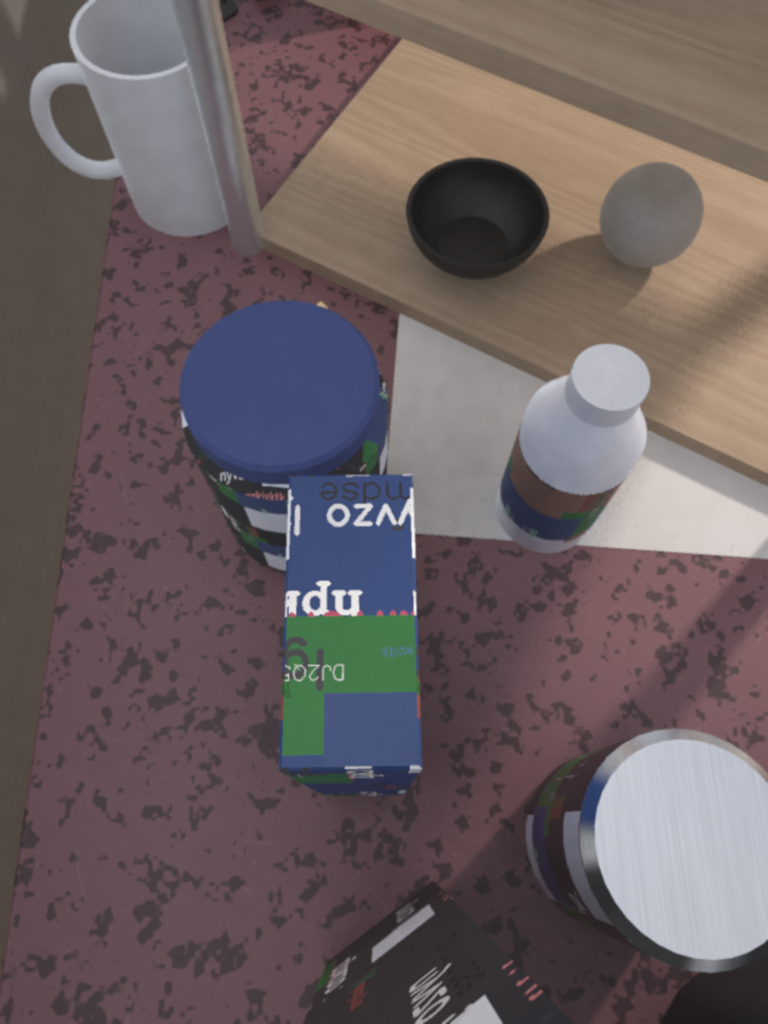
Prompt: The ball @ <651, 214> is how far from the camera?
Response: ~415 mm.

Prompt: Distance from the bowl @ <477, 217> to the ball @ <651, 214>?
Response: ~106 mm.

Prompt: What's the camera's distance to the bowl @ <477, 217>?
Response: ~471 mm.

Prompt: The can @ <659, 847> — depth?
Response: ~249 mm.

